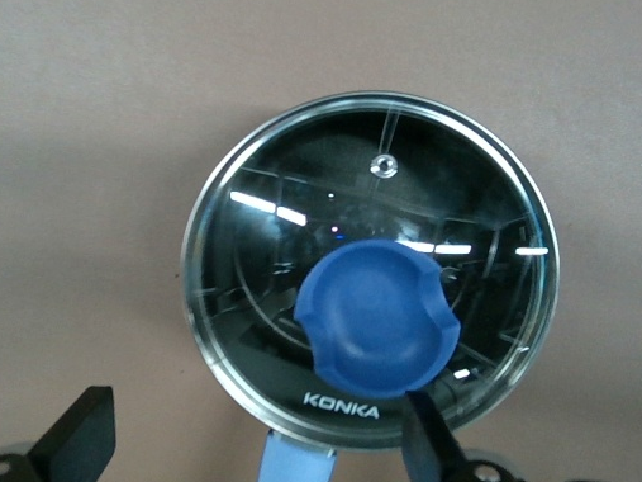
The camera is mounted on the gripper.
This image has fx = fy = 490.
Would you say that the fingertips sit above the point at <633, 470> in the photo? yes
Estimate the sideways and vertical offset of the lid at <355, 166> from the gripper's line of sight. 3.9 cm right, 8.6 cm up
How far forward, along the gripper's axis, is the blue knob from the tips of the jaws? 2.3 cm
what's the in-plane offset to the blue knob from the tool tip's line 4.2 cm right, 2.9 cm up
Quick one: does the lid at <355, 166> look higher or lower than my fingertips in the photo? higher
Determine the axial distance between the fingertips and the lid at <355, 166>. 6.5 cm
